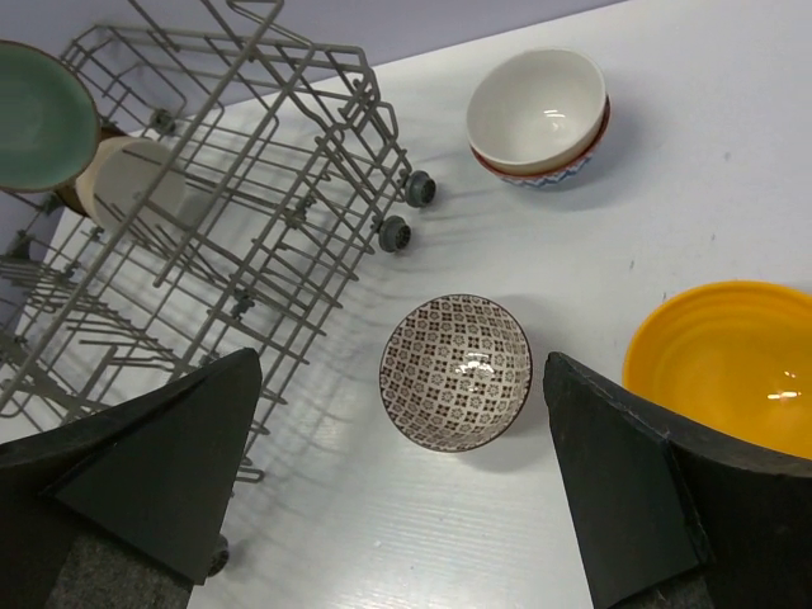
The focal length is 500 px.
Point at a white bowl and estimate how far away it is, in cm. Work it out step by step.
Location: (537, 108)
Edge pixels: (467, 121), (604, 101)
Size in the image = sqrt((604 - 467)^2 + (121 - 101)^2) = 138 px
Actual size ≈ 11.0 cm
Distance = focal length * actual size / size in the image = 500 * 11.0 / 138 = 39.9 cm
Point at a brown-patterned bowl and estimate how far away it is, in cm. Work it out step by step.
Location: (454, 377)
Edge pixels: (455, 294), (455, 451)
Size in the image = 451 - 294 = 157 px
Actual size ≈ 11.5 cm
Distance = focal length * actual size / size in the image = 500 * 11.5 / 157 = 36.6 cm
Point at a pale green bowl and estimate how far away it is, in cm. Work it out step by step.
Location: (48, 121)
Edge pixels: (49, 56), (49, 189)
Size in the image = 189 - 56 = 133 px
Actual size ≈ 11.0 cm
Distance = focal length * actual size / size in the image = 500 * 11.0 / 133 = 41.4 cm
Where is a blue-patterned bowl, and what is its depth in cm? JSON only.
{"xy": [551, 178], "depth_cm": 40.4}
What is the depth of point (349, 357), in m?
0.469
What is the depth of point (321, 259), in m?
0.503
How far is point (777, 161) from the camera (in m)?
0.383
